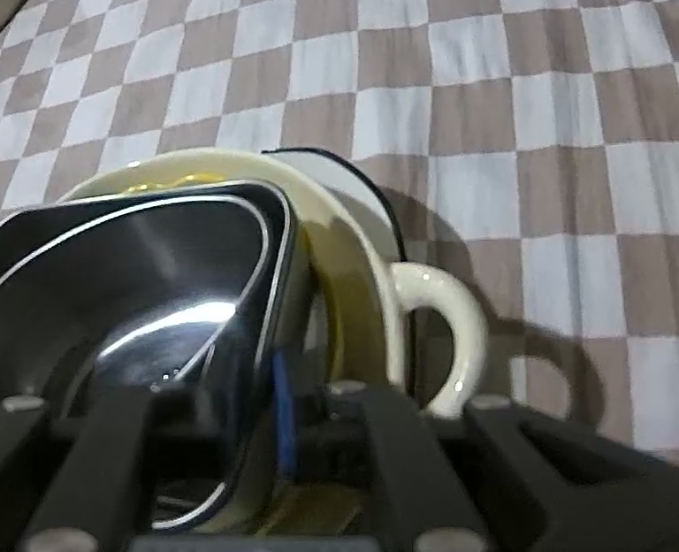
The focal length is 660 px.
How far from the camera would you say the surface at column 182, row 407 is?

About 100 mm from the camera.

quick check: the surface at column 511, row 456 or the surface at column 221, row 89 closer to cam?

The surface at column 511, row 456 is closer to the camera.

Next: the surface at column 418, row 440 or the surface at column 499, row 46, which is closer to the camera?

The nearer one is the surface at column 418, row 440.

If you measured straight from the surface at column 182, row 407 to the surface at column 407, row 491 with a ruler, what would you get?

Somewhere around 44 mm.

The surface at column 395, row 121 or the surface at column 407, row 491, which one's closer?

The surface at column 407, row 491 is closest.

